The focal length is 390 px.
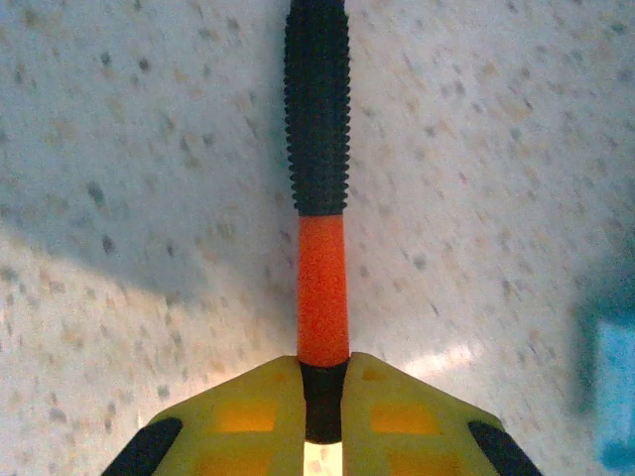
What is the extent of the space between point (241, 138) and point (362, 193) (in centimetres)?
3.1

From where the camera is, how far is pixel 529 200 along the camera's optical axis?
0.102m

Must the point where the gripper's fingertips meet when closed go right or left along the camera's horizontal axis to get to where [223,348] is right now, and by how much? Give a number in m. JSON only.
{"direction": "left", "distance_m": 0.025}

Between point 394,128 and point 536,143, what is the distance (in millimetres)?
39

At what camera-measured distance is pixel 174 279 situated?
92 millimetres

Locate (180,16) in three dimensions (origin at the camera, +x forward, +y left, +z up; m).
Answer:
(0.080, 0.029, 0.046)

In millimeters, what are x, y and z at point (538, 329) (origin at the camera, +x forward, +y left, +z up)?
(112, -65, -27)

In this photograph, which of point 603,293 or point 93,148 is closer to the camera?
point 93,148

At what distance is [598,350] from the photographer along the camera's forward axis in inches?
4.16

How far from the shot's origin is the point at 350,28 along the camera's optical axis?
0.281 feet

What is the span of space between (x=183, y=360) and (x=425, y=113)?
0.085 meters

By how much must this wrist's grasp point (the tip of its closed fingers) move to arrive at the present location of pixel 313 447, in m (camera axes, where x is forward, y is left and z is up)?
(0.016, 0.003, -0.026)

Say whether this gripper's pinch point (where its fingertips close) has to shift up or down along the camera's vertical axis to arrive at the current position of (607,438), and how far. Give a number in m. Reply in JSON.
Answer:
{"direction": "down", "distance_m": 0.025}

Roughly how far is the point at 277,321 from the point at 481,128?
71 millimetres

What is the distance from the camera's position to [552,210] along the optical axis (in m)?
0.104

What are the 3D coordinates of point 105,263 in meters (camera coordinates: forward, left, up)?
(0.088, 0.049, -0.006)

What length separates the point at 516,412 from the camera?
118 millimetres

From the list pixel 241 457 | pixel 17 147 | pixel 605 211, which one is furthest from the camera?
pixel 605 211

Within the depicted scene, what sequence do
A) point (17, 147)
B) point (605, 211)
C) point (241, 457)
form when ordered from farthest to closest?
point (605, 211) > point (17, 147) > point (241, 457)

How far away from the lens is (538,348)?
114mm

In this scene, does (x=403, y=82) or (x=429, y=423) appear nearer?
(x=429, y=423)

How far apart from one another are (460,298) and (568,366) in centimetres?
4.5

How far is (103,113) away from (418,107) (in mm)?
70

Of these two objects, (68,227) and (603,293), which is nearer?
(68,227)

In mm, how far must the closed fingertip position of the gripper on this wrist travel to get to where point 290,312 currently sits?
18

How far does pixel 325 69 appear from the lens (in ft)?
0.255

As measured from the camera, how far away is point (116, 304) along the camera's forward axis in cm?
9.1
